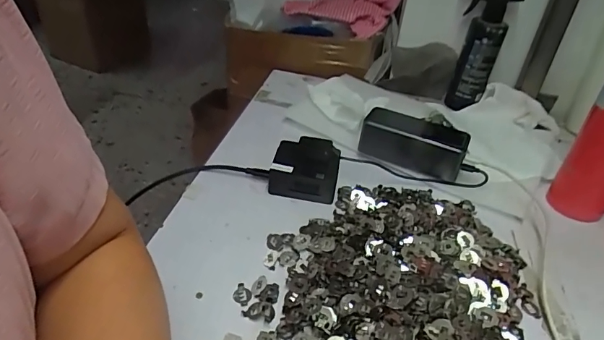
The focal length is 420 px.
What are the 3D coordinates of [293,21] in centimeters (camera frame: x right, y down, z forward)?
(-1.6, -28.6, 81.4)

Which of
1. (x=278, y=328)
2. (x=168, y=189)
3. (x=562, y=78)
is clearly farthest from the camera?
(x=168, y=189)

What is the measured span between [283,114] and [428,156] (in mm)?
226

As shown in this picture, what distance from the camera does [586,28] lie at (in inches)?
25.15

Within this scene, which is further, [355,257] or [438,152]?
[438,152]

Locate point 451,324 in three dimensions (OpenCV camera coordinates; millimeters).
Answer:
(118, 122, 335)

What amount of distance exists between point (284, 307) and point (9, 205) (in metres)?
0.23

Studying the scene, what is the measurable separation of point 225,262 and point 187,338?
8.4 cm

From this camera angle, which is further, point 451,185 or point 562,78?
point 562,78

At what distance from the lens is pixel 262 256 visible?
1.354ft

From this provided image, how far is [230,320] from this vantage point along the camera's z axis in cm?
35.8

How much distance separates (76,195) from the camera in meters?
0.27

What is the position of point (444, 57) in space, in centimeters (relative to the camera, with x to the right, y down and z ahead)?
(24.2, -19.1, 71.8)

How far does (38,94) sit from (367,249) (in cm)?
29.3

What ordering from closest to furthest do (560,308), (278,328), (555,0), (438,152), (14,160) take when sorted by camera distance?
1. (14,160)
2. (278,328)
3. (560,308)
4. (438,152)
5. (555,0)

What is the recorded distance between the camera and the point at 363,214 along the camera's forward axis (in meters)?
0.46

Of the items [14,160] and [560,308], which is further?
[560,308]

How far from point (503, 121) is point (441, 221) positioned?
307 mm

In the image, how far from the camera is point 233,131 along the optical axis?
2.164ft

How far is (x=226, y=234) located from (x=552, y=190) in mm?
412

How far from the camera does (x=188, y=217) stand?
1.485 feet

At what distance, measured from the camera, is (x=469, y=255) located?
0.42 meters

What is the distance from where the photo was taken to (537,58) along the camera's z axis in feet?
2.19
